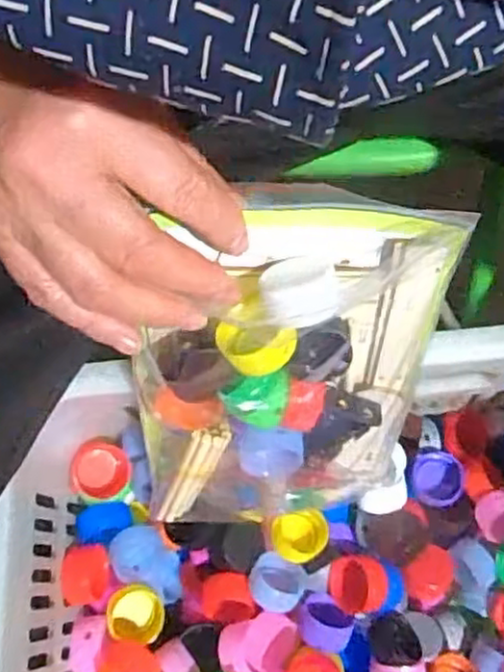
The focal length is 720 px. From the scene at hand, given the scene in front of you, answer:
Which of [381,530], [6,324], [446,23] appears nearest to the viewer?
[446,23]

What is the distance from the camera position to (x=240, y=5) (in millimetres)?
154

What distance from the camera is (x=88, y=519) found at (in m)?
0.44

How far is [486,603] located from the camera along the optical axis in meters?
0.46

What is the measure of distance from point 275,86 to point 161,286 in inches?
4.52

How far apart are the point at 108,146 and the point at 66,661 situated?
0.31 metres

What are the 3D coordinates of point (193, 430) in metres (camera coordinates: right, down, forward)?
(-0.028, 0.046, 0.359)

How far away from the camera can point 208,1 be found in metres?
0.15

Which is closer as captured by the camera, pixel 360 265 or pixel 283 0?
pixel 283 0

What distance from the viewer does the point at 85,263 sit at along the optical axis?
253 millimetres

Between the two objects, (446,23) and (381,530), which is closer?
(446,23)

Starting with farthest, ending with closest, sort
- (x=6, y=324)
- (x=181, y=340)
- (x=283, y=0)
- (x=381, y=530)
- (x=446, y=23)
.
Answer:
1. (x=381, y=530)
2. (x=181, y=340)
3. (x=6, y=324)
4. (x=446, y=23)
5. (x=283, y=0)

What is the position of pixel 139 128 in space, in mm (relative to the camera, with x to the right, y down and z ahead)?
(-36, -68, 240)

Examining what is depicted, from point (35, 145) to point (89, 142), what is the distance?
0.66 inches

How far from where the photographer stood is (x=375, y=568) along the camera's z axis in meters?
0.42

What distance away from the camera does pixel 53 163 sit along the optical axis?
0.777 feet

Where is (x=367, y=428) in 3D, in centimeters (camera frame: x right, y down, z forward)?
(5.9, 4.7, 36.7)

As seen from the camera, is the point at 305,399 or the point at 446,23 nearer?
the point at 446,23

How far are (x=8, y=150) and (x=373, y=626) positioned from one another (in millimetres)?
337

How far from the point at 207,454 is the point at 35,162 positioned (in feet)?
0.58

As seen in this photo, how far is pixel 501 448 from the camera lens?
485mm

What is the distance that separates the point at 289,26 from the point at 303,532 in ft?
1.16

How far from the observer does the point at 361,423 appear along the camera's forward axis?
1.197ft
